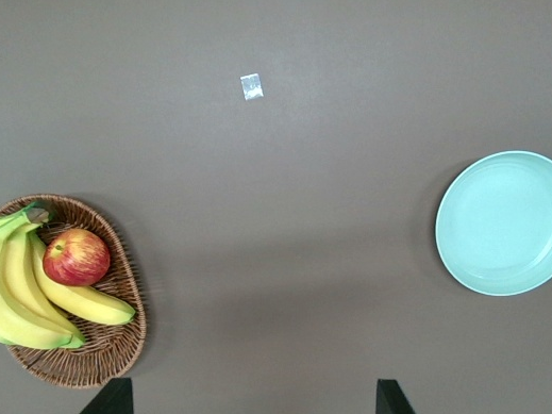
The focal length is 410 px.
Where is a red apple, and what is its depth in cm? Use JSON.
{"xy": [77, 260], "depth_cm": 50.7}
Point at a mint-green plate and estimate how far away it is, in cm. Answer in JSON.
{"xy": [508, 214], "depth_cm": 56.6}
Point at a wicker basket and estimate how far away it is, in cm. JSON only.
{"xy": [112, 349], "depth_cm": 59.3}
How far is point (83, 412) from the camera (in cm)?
12.3
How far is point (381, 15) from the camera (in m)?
0.522
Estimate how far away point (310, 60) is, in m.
0.532
